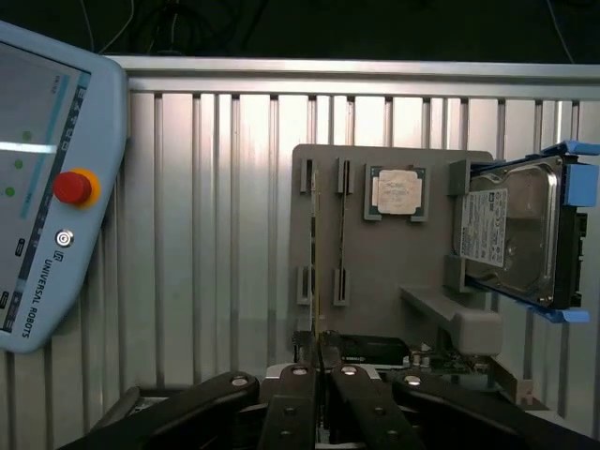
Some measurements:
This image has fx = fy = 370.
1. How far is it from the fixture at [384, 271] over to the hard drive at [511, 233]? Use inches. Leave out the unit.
5.2
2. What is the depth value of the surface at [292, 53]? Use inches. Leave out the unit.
46.4
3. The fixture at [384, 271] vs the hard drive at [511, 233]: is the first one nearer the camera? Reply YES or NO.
NO
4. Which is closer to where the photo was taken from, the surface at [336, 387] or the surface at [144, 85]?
surface at [336, 387]
